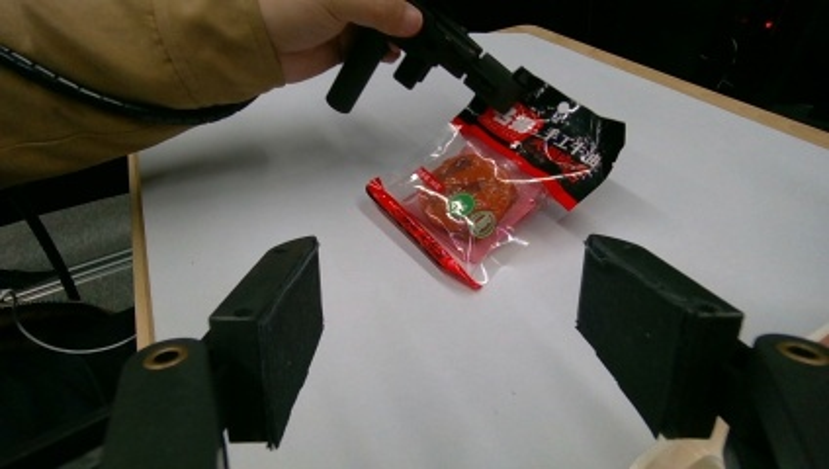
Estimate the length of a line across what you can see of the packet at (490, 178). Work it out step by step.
Real span ≈ 14.6 cm
Opposite edges: (415, 243), (578, 103)
Span in the image = √((578 - 415)² + (243 - 103)²) = 215 px
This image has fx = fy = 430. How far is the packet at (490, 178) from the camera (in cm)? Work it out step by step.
Depth = focal length × real span / span in the image = 430 × 14.6 / 215 = 29.2 cm
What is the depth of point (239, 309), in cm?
6.9
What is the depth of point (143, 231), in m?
0.32
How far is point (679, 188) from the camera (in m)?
0.32
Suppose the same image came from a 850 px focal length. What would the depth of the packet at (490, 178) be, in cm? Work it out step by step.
Depth = focal length × real span / span in the image = 850 × 14.6 / 215 = 57.7 cm
